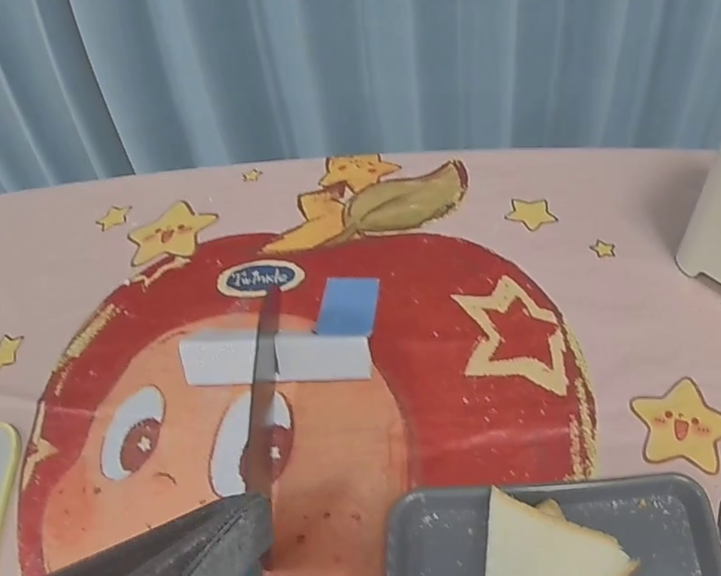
* **the spot at pixel 598,389 depth (millimeters):** 252
* **the spot at pixel 297,463 depth (millimeters):** 259
* **the spot at pixel 705,350 depth (millimeters):** 252
* **the spot at pixel 462,198 depth (millimeters):** 391
* **the spot at pixel 153,304 depth (millimeters):** 364
